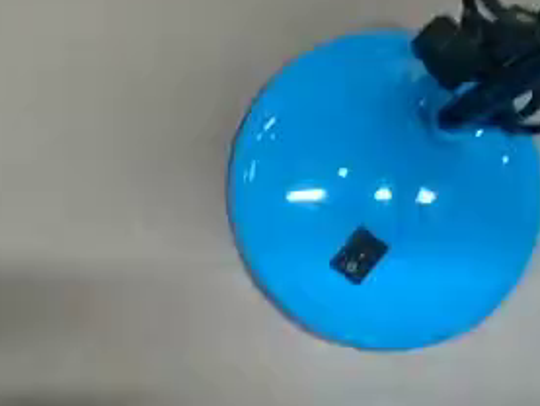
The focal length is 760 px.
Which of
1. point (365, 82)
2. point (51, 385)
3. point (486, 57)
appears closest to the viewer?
point (486, 57)

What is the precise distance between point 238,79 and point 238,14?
0.095 feet

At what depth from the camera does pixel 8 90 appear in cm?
32.3

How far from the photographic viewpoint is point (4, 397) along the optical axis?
12.09 inches

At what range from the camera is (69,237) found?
31.9 cm

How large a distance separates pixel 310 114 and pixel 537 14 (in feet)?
0.36

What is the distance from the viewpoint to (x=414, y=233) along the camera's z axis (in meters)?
0.33

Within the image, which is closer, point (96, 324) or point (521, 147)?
point (96, 324)

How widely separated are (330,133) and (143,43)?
0.09 meters

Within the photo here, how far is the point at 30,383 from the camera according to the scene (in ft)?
1.01

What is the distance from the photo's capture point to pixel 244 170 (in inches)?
12.82

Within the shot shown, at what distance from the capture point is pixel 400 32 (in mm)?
344

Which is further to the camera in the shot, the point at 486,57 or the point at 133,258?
the point at 133,258

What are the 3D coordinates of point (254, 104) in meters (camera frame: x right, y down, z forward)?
(-0.007, -0.042, 0.331)

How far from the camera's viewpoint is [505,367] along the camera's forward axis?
337 mm

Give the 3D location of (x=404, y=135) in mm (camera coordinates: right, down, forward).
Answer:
(59, -29, 334)

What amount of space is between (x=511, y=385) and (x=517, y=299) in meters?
0.04

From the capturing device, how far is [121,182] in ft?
1.06

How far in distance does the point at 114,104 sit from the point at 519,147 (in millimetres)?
179

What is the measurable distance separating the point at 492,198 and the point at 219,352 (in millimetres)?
138

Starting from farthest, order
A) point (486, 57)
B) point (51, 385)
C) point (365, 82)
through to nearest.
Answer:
point (365, 82) → point (51, 385) → point (486, 57)

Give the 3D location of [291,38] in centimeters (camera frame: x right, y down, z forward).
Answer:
(0.9, -7.3, 34.2)
